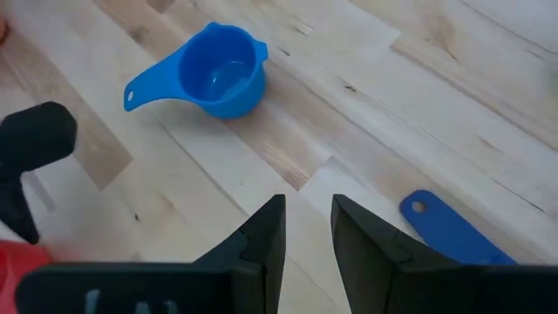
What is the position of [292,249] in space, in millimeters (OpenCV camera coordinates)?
(7, 74, 232)

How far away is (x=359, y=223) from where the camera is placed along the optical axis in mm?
79

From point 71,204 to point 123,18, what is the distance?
22.4 cm

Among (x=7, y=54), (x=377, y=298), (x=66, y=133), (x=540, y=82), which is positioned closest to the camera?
(x=377, y=298)

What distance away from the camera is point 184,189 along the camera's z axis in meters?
0.267

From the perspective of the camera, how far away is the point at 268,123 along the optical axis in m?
0.268

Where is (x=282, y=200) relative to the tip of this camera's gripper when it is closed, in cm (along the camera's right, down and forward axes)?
(-1.1, -0.4, -1.1)

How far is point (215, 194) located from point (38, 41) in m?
0.322

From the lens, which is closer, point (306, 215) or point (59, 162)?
point (306, 215)

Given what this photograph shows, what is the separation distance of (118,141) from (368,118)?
0.829 feet

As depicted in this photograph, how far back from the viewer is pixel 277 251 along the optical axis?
2.98 inches

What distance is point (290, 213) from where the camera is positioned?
0.241 m

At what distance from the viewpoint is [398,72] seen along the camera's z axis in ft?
0.838

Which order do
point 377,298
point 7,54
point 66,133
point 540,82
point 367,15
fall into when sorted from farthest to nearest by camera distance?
point 7,54 > point 367,15 > point 540,82 > point 66,133 > point 377,298

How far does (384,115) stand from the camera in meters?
0.247

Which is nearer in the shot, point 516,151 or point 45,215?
point 516,151

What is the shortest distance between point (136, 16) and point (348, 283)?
0.381 meters

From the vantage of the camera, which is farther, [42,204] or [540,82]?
[42,204]

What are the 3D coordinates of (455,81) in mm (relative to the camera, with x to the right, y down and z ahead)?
(147, -66, 242)

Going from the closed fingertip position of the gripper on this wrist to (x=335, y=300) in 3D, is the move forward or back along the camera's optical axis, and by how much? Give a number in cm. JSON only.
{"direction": "forward", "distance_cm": 10.7}

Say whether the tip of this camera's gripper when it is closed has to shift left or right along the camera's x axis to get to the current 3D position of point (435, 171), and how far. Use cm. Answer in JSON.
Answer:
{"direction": "right", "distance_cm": 11.0}

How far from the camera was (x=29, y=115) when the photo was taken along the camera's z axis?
0.202 m

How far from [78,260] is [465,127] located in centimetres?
36.7

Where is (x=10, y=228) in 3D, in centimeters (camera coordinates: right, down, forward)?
(-22.3, 5.8, 23.1)

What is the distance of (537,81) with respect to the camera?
0.228m

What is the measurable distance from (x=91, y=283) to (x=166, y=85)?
24.0 centimetres

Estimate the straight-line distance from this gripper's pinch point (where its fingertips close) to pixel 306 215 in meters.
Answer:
0.132
